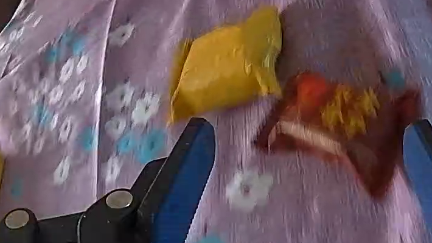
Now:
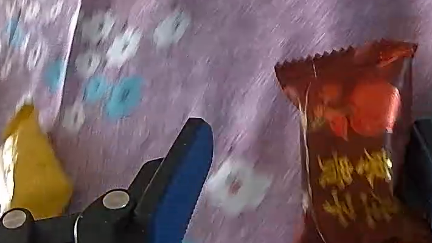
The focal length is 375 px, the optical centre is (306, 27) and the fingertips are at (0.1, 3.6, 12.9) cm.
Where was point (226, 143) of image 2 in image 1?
[236, 160]
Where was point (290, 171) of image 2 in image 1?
[285, 169]
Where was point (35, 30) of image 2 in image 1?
[62, 109]
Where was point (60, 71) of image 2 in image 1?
[92, 137]
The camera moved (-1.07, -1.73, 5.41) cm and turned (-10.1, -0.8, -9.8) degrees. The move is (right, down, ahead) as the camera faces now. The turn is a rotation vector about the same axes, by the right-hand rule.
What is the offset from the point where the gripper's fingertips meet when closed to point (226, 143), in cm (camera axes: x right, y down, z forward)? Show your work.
Same point in image 1: (236, 160)
Lens distortion: small
Without the rotation = (236, 160) rotated by (10.1, 0.8, 9.8) degrees = (229, 77)
Disparity in y = 77 − 143 = -66 px
Pixels from centre = 77 − 27 = 50 px
Depth = (focal length × move down − pixels from centre × move ahead) ÷ disparity = (375 × (-1.73) − 50 × 5.41) ÷ (-66) = (-648.75 − 270.5) ÷ (-66) = -919.25 ÷ (-66) = 13.9 cm
Right of the camera ≈ -3.1 cm
Down from the camera ≈ 4.5 cm
From the fingertips = (right, down, depth) − fingertips = (-3.1, 4.5, 13.9) − (0.1, 3.6, 12.9) = (-3.2, 0.9, 1.0) cm
Is that point where the fingertips would close? maybe
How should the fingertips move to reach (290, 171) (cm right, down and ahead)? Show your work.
Same point in image 1: (285, 169)
Lens distortion: small
Without the rotation = (285, 169) rotated by (10.1, 0.8, 9.8) degrees = (274, 93)
Disparity in y = 93 − 171 = -78 px
Pixels from centre = 93 − 27 = 66 px
Depth = (focal length × move down − pixels from centre × move ahead) ÷ disparity = (375 × (-1.73) − 66 × 5.41) ÷ (-78) = (-648.75 − 357.06) ÷ (-78) = -1005.81 ÷ (-78) = 12.9 cm
Right of the camera ≈ -0.6 cm
Down from the camera ≈ 5.2 cm
From the fingertips = (right, down, depth) − fingertips = (-0.6, 5.2, 12.9) − (0.1, 3.6, 12.9) = (-0.7, 1.6, 0.0) cm
Is that point where the fingertips would close? maybe
